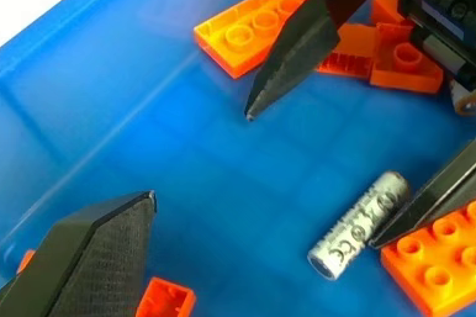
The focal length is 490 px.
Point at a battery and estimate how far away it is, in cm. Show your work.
Pixel: (344, 242)
Edges: (317, 271), (403, 179)
Span in pixels = sqrt((403 - 317)^2 + (271 - 179)^2) = 126 px
True span ≈ 4.9 cm
Distance = focal length * true span / span in pixels = 490 * 4.9 / 126 = 19.1 cm
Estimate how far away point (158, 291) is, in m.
0.170
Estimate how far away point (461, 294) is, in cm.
16.3
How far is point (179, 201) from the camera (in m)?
0.198
